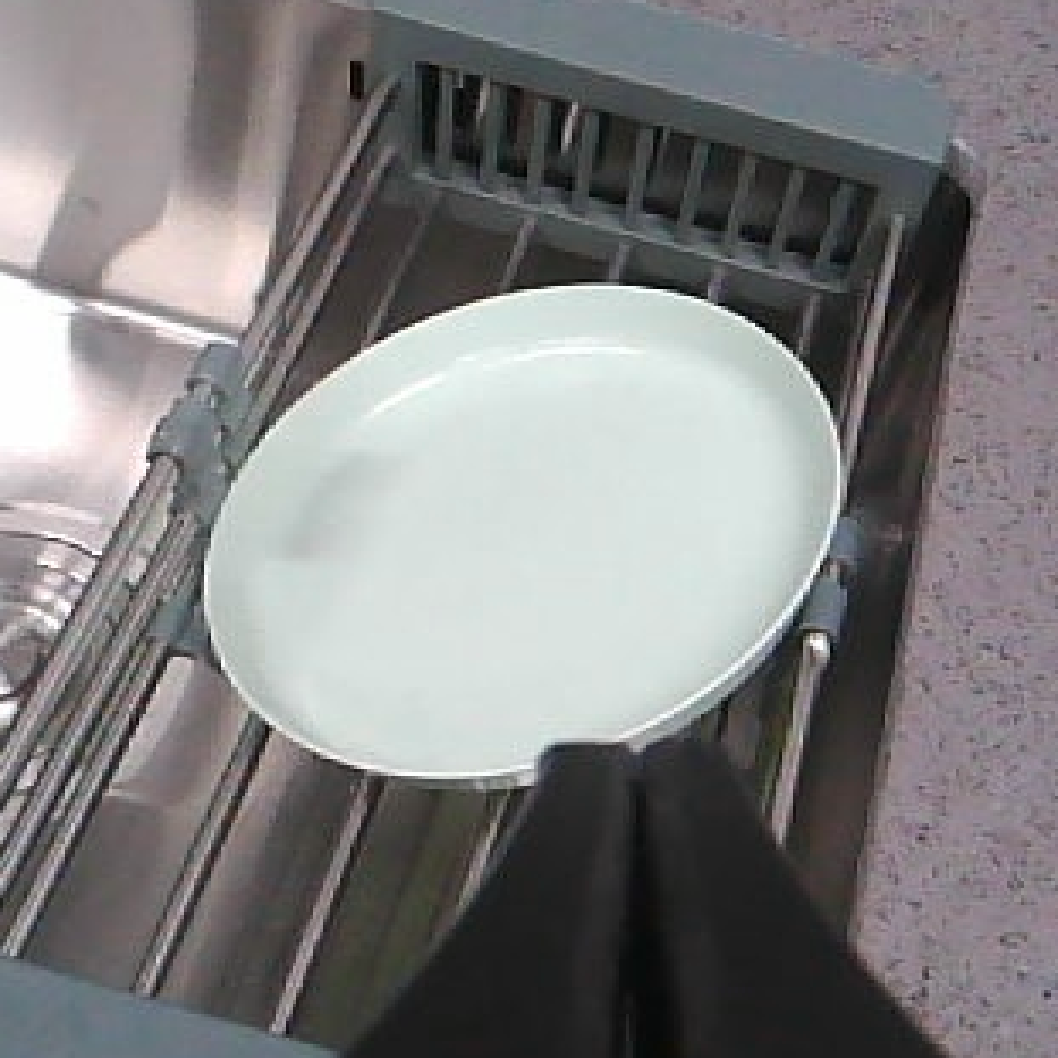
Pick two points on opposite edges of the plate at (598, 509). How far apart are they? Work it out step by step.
True size ≈ 17.9 cm
Edge pixels: (213, 631), (836, 435)
Size in pixels = √((836 − 213)² + (631 − 435)²) = 653 px
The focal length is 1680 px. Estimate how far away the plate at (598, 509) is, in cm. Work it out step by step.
Depth = focal length × true size / size in pixels = 1680 × 17.9 / 653 = 46.1 cm
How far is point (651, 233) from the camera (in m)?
0.591
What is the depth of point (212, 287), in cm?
67.9
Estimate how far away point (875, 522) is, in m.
0.466
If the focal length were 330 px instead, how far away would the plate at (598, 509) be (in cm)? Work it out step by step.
Depth = focal length × true size / size in pixels = 330 × 17.9 / 653 = 9.0 cm
